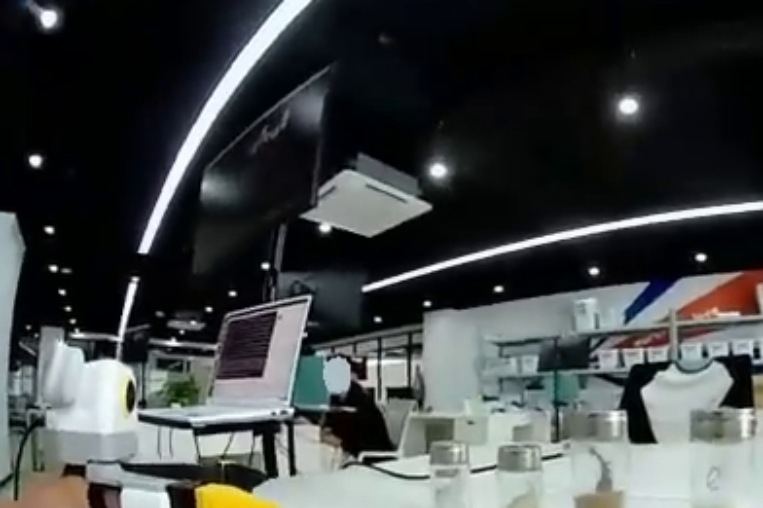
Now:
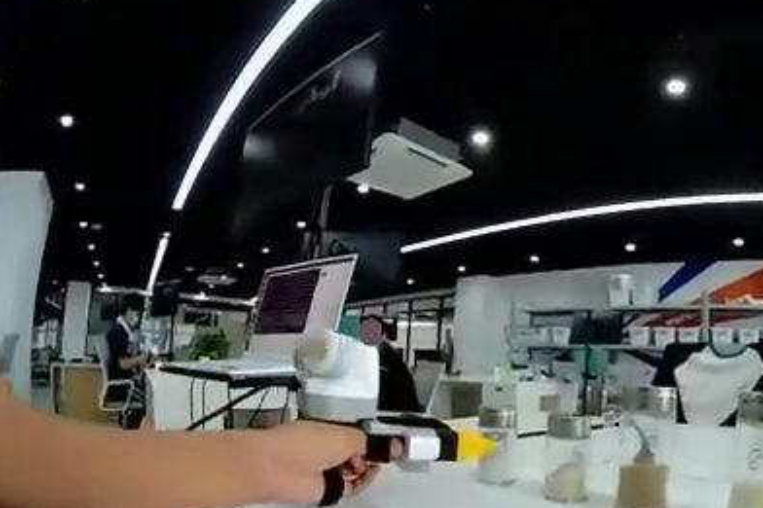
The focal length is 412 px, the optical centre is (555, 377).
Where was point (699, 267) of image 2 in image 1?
[664, 285]
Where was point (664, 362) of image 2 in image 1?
[630, 384]
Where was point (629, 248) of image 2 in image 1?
[593, 272]
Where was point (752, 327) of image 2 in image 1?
[721, 340]
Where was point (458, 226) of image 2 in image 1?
[420, 261]
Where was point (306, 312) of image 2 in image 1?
[265, 356]
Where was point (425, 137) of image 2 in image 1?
[383, 172]
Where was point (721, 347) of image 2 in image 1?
[688, 363]
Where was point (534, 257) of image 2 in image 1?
[498, 288]
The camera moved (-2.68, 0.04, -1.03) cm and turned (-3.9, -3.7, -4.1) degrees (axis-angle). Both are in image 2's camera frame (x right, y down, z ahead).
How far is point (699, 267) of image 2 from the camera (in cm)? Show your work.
Match in image 1: (664, 285)
Lens distortion: too large to triangulate
Depth ≈ 514.6 cm
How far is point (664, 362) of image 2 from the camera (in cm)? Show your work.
Match in image 1: (630, 384)
Lens distortion: small
Corrected for the turn = (630, 384) rotated by (3.9, 3.7, 4.1) degrees = (658, 362)
Shift in x = 658 - 664 = -6 px, too small to triangulate
Depth ≈ 135.4 cm
